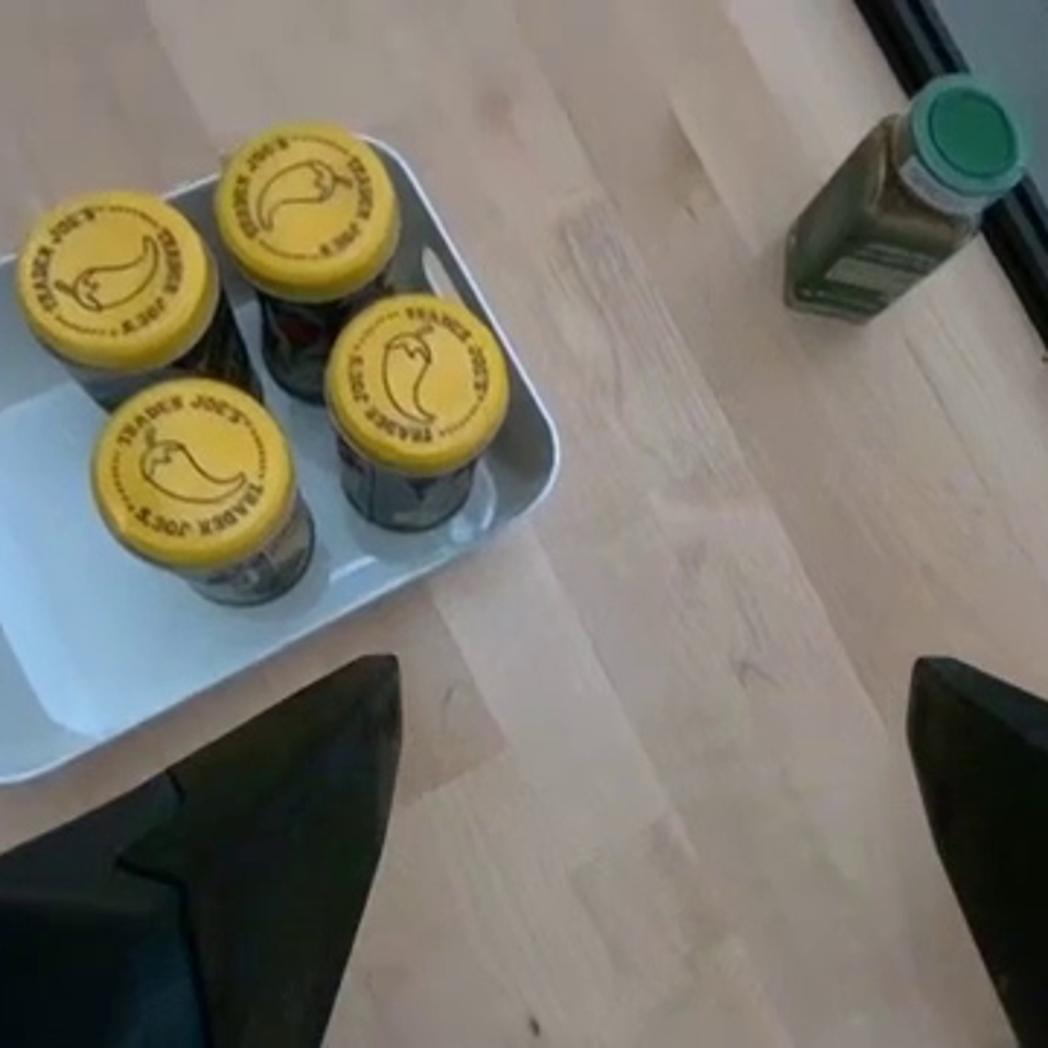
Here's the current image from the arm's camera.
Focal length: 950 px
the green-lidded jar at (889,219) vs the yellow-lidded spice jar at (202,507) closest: The yellow-lidded spice jar
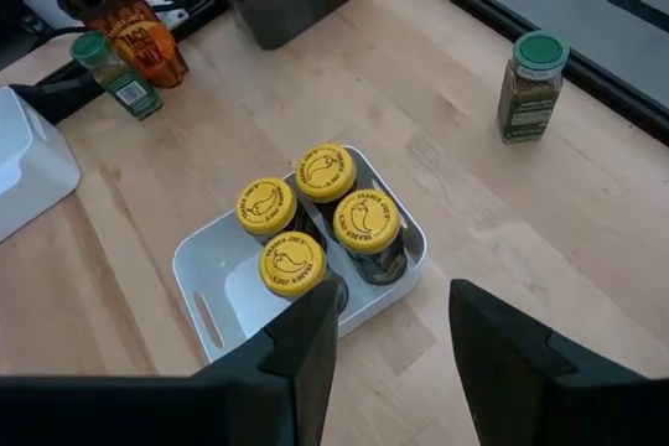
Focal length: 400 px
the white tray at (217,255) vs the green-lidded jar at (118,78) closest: The white tray
